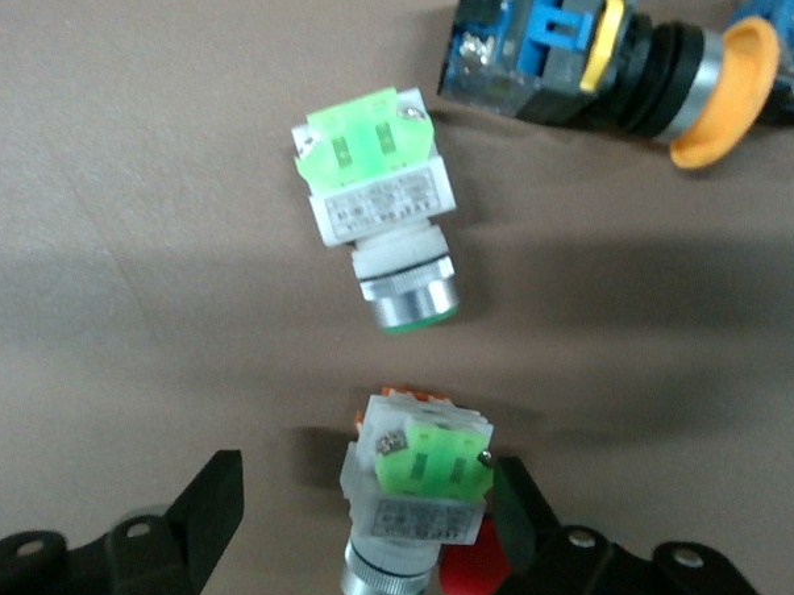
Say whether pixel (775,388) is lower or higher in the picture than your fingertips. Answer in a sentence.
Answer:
Pixel (775,388) is higher in the picture.
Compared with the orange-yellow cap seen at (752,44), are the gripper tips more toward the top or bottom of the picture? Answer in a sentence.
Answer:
The gripper tips are closer to the bottom edge than the orange-yellow cap seen at (752,44).
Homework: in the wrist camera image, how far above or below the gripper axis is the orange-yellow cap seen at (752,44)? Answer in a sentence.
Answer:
In the eye-in-hand camera, the up/down gap between the gripper's aim and the orange-yellow cap seen at (752,44) is 12.9 cm up.
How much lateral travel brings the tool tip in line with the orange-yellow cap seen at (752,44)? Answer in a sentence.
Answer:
The side offset from the fingertips to the orange-yellow cap seen at (752,44) works out to 9.8 cm right.
